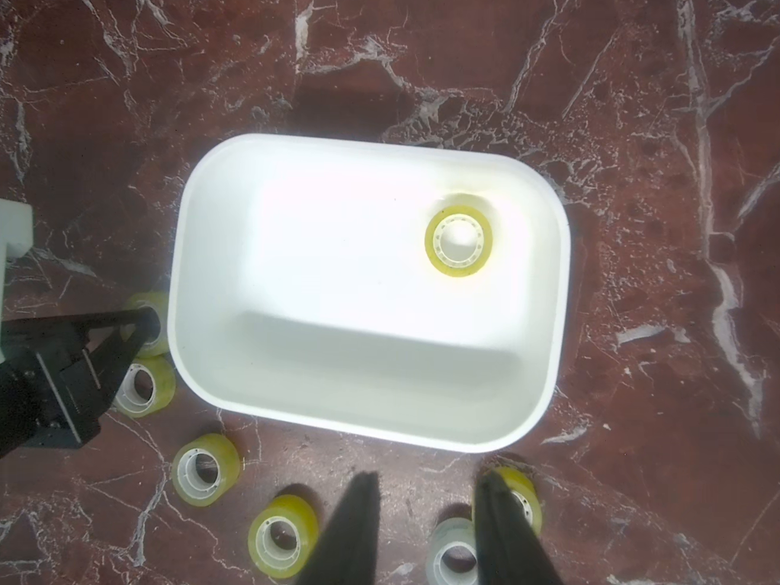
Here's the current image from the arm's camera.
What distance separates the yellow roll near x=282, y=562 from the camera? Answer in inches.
11.7 inches
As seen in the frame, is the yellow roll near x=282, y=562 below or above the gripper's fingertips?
Below
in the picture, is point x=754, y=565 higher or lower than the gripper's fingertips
Lower
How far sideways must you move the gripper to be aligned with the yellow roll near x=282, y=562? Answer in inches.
Left 4.2 inches
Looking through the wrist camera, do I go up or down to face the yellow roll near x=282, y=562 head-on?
Down
